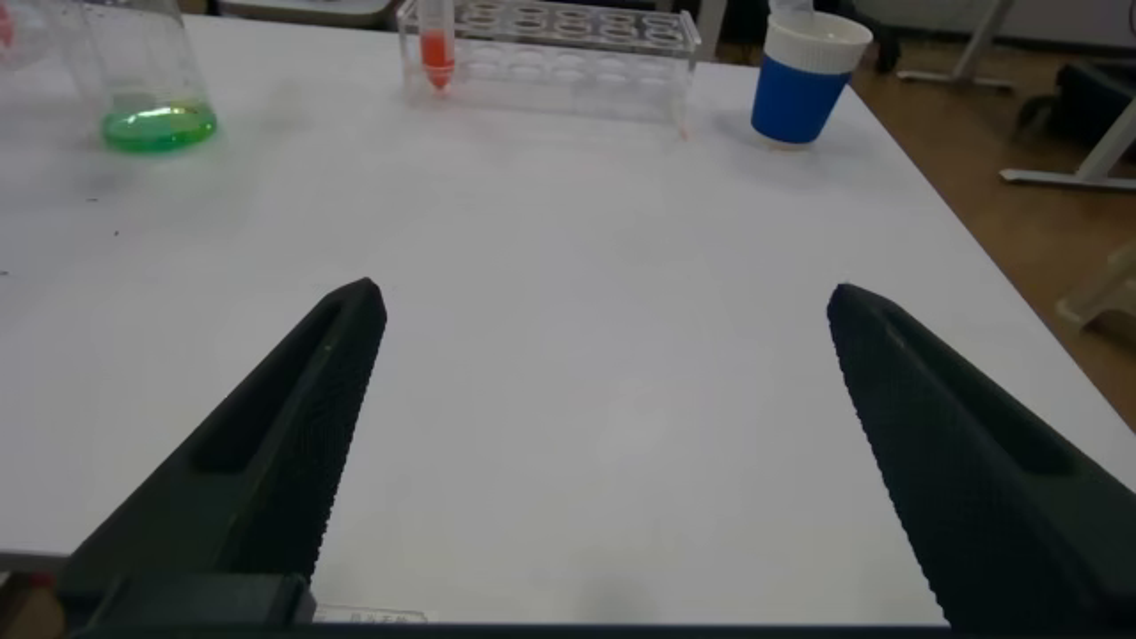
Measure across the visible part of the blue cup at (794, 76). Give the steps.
Physical size ≈ 6.3 cm
Endpoints: (761, 70), (843, 86)
Size in the image = sqrt((843 - 761)^2 + (86 - 70)^2) = 84 px
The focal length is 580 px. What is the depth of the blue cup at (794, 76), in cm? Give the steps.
Distance = focal length * physical size / size in the image = 580 * 6.3 / 84 = 43.5 cm
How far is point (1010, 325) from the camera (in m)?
0.350
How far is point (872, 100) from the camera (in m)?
2.505
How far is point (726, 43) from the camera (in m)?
2.952
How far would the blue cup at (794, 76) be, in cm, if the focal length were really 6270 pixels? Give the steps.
Distance = focal length * physical size / size in the image = 6270 * 6.3 / 84 = 470.2 cm
